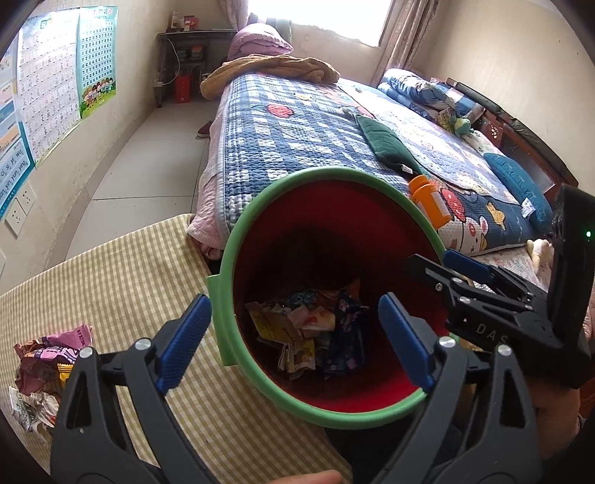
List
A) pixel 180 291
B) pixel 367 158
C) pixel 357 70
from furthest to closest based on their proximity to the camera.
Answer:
pixel 357 70 > pixel 367 158 > pixel 180 291

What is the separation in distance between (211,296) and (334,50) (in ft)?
8.996

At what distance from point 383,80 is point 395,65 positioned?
0.670 meters

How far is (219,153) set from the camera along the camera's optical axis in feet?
1.285

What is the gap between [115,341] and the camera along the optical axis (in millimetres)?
182

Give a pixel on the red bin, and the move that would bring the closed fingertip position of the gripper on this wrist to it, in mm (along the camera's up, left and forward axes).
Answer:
[260, 260], offset (2, 42, 147)

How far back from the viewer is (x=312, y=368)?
25.9cm

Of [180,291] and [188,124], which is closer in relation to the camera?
[180,291]

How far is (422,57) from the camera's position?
75.43 inches

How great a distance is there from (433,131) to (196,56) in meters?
2.139

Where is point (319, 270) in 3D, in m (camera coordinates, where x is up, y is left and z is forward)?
(-0.057, -0.039, 0.359)

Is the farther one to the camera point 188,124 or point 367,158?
point 188,124

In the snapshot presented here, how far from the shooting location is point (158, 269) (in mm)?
258

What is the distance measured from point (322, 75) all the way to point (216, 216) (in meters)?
1.210

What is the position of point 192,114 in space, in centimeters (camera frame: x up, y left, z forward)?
(97.7, 85.2, 156.2)

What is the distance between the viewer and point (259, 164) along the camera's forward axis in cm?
36.3

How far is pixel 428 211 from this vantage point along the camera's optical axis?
1.339 feet

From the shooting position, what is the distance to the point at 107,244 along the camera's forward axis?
25.4 cm

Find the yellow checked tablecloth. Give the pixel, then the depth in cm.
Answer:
(130,268), 24.7 cm
